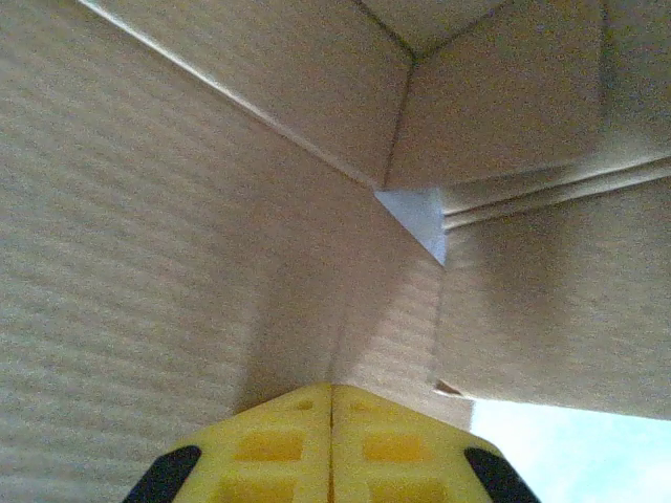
The spot at (433, 278) has a depth from the camera of 11.9 cm.
The direct distance between the spot at (85, 469) and the spot at (18, 90) works out to 6.9 cm.
The spot at (219, 264) is at a depth of 8.9 cm.
The range from the camera to the spot at (57, 79) is 7.7 cm.
Taking depth into account, the spot at (219, 264) and the spot at (57, 79) are 4.6 cm apart.
The spot at (99, 47) and the spot at (433, 278) are 9.7 cm apart.
Between the spot at (333, 326) and the spot at (18, 90), the lens is nearest to the spot at (18, 90).
Measured from the camera, the spot at (85, 469) is 7.3 cm away.
